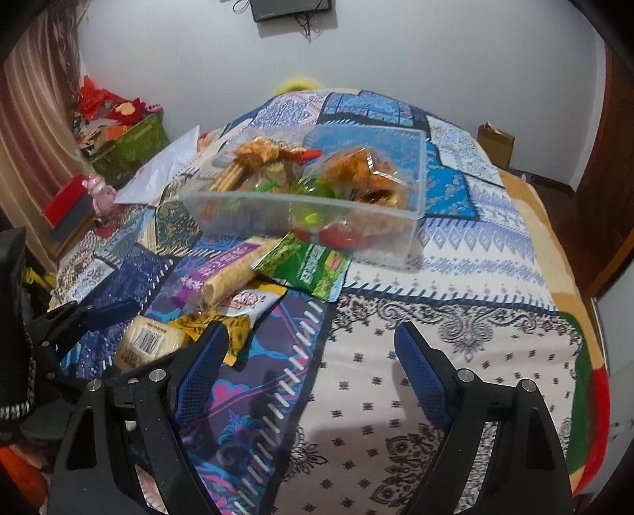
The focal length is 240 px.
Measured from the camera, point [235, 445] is 12 centimetres away.
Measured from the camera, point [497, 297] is 16 centimetres away.
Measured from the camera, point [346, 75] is 100 centimetres away.
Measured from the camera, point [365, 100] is 46 centimetres away.
